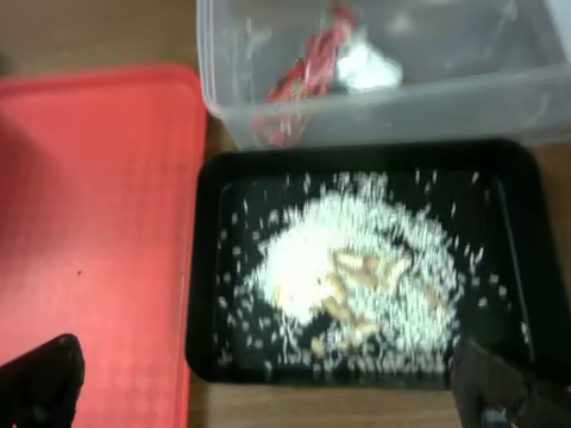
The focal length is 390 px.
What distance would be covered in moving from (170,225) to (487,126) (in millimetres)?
282

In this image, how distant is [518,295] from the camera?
308mm

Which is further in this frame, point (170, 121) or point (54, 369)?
point (170, 121)

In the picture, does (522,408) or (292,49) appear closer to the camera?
(522,408)

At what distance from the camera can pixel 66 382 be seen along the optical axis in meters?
0.084

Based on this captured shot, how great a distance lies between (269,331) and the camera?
1.034ft

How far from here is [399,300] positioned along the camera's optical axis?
0.313m

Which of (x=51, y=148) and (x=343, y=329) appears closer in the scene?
(x=343, y=329)

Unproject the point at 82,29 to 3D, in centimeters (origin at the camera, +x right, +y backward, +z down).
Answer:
(-24.4, -44.9, -22.3)

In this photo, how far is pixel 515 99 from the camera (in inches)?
11.03

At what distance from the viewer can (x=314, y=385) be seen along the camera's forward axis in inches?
10.75

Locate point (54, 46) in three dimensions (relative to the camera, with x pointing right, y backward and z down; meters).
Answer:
(-0.277, -0.444, -0.200)

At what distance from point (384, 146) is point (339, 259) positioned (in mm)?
100

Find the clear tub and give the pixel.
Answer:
(508,95)

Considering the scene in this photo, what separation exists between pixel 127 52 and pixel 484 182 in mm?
394

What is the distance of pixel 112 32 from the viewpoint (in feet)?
1.447

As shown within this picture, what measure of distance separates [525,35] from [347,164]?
224mm

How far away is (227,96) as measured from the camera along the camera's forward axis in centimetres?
32.2
